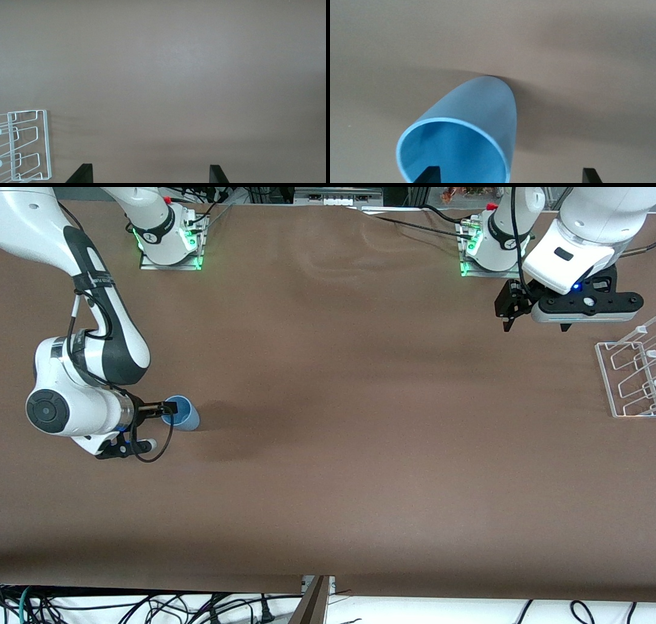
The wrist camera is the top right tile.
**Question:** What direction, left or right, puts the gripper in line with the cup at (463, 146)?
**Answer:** Left

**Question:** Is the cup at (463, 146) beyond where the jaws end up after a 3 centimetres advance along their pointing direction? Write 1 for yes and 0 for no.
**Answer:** 1

